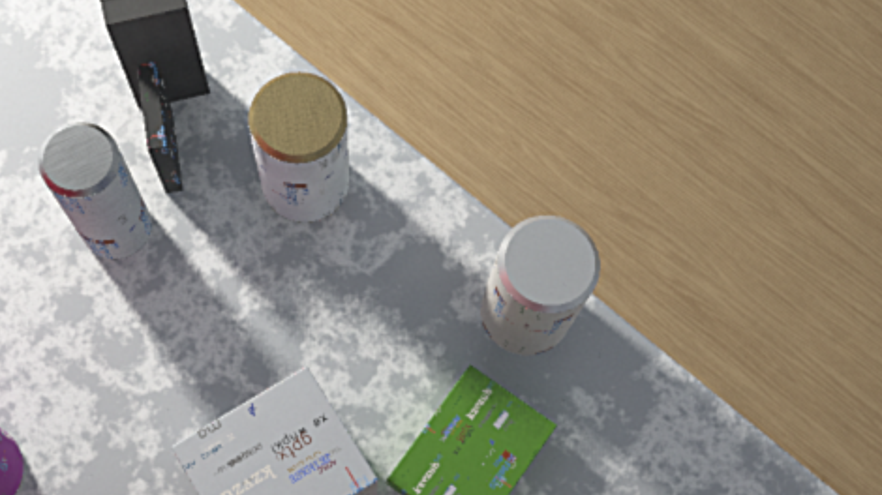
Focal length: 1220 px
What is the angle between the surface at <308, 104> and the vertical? 90°
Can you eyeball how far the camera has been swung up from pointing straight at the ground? 19°
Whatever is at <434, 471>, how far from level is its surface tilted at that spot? 0°
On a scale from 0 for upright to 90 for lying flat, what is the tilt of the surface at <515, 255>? 88°
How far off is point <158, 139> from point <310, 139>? 11.5 centimetres
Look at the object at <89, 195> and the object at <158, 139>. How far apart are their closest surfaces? 1.8 centimetres
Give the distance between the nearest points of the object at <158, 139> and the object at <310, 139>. 6.0 centimetres
